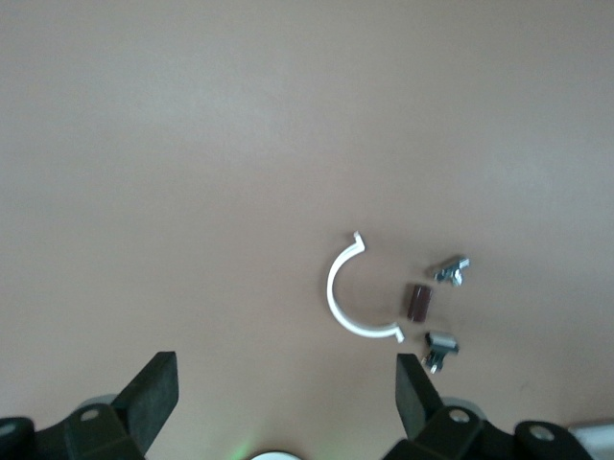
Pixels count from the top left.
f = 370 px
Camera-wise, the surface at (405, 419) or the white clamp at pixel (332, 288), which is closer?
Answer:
the surface at (405, 419)
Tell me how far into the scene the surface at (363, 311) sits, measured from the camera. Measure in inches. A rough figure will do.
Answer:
25 in
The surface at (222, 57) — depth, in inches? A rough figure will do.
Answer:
23 in
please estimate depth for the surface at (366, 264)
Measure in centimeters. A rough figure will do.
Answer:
63 cm
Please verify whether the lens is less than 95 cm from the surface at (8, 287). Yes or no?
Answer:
yes
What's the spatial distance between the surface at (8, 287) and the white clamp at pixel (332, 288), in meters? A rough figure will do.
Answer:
0.59 m
